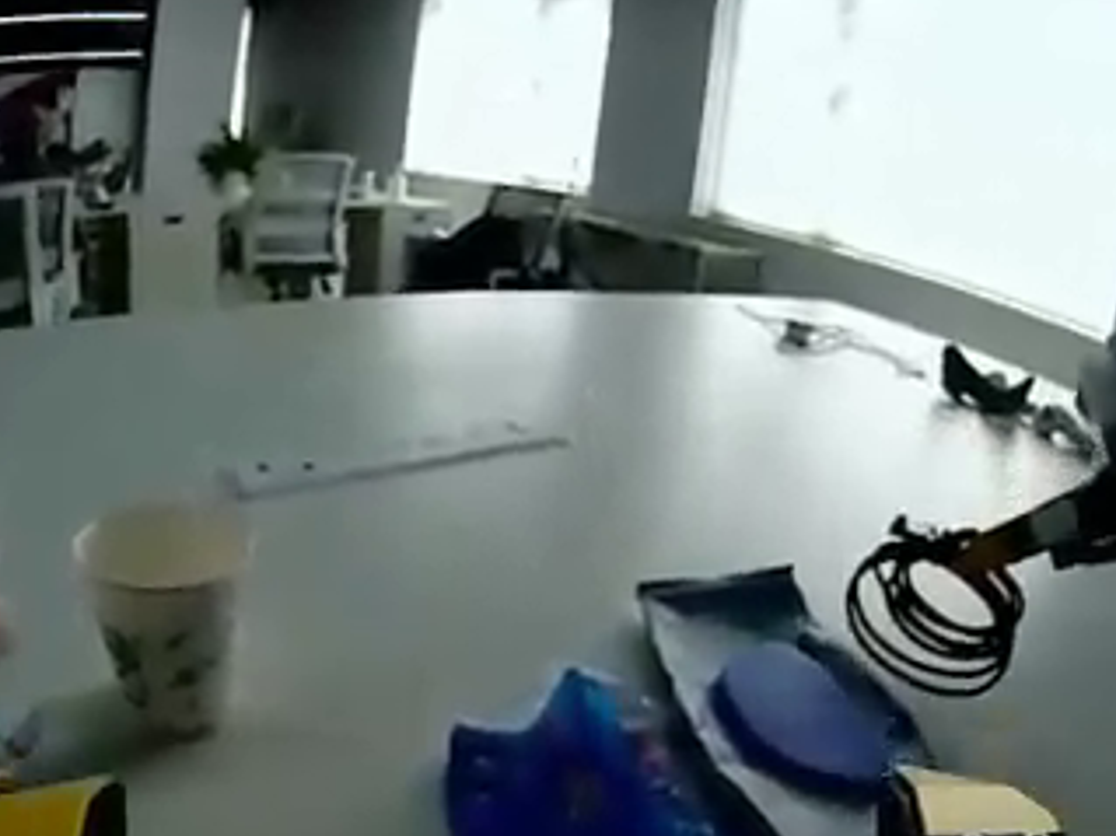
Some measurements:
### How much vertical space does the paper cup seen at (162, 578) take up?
80 millimeters

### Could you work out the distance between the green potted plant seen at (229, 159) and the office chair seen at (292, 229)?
587 millimeters

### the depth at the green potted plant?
3239 millimeters

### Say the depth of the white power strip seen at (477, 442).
616 millimeters

